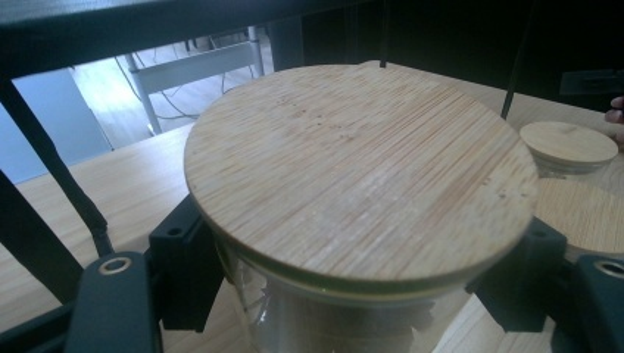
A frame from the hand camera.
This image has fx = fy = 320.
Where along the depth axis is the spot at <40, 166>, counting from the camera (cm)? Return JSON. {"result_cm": 147.9}
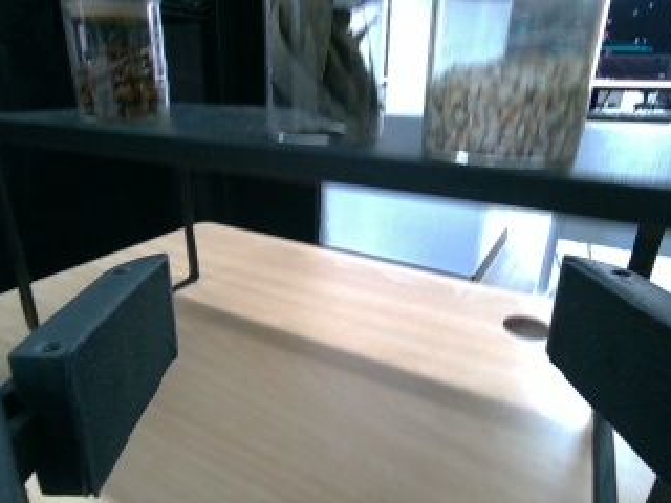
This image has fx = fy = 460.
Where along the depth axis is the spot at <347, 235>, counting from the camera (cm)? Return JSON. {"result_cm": 213.3}
